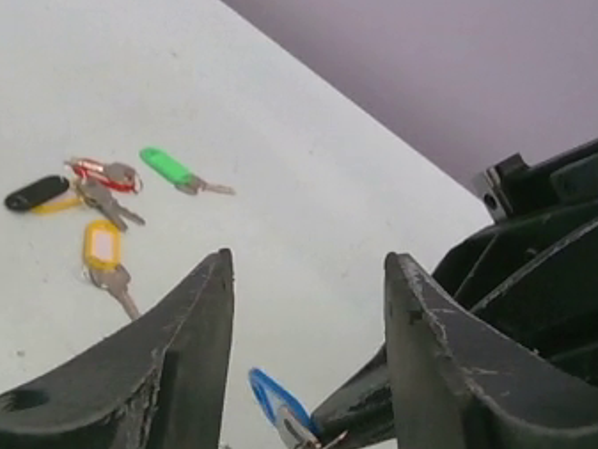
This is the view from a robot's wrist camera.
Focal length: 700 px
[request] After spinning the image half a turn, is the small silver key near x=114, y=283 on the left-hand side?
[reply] No
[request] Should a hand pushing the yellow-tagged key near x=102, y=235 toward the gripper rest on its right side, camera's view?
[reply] No
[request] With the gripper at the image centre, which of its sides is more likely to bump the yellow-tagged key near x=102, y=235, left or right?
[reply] Left
